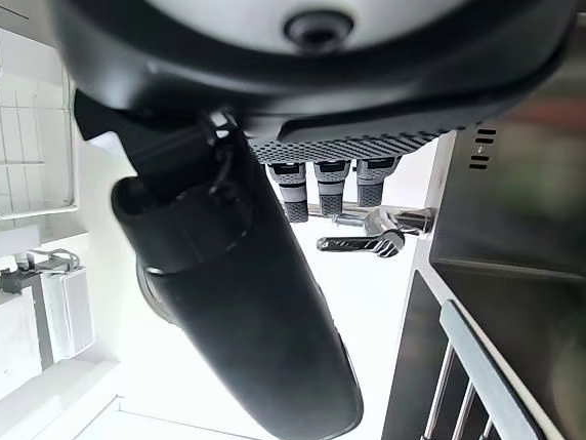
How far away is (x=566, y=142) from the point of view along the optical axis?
0.328m

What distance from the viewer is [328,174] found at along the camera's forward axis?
152 mm

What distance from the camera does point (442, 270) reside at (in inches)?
14.70

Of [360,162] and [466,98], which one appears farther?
[360,162]

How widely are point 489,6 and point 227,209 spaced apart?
0.049 m

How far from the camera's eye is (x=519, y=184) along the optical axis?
0.347 m

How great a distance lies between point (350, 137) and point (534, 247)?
398 millimetres

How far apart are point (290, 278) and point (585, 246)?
43.0 centimetres

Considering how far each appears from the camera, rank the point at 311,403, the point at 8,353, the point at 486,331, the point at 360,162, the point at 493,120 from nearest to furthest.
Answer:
1. the point at 311,403
2. the point at 360,162
3. the point at 486,331
4. the point at 493,120
5. the point at 8,353

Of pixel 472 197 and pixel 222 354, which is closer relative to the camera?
pixel 222 354

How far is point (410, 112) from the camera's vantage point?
56 millimetres

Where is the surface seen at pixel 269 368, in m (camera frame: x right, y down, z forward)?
(-0.005, 0.033, 0.067)

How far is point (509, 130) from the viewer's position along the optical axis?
340mm

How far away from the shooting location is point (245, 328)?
2.51 inches

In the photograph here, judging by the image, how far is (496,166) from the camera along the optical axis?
0.350 meters

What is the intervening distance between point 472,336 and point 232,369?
25.2 cm

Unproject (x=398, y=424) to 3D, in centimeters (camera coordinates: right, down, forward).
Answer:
(16.8, 32.6, 47.2)

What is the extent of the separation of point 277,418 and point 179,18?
0.082 meters

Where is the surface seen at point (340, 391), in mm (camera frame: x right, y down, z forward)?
(12, 42, 73)

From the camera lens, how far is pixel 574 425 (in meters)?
0.152

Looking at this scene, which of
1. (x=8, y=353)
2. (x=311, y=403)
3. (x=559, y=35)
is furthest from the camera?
(x=8, y=353)

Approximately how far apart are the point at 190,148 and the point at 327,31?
28 millimetres

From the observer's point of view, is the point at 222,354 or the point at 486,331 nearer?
the point at 222,354
